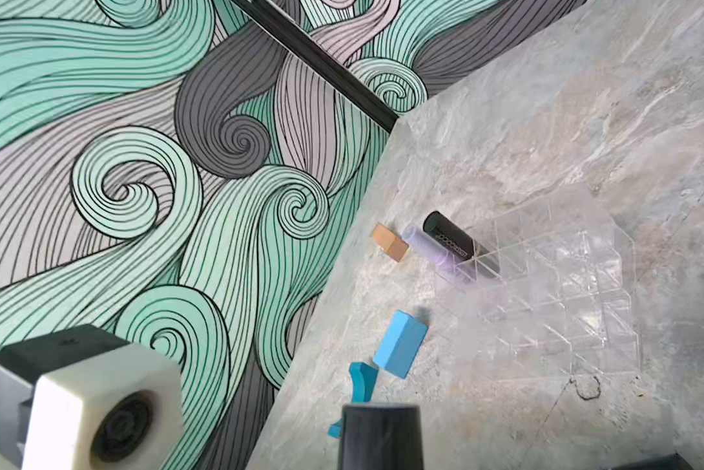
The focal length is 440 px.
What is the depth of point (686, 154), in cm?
29.8
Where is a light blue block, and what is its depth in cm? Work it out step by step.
Position in the image: (403, 337)
Edge pixels: (387, 371), (413, 317)
Size in the image = sqrt((413 - 387)**2 + (371 - 317)**2) = 60 px
Physical size ~ 5.5 cm
Depth = focal length * physical size / size in the image = 440 * 5.5 / 60 = 40.3 cm
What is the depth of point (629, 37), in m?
0.39
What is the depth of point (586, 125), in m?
0.38
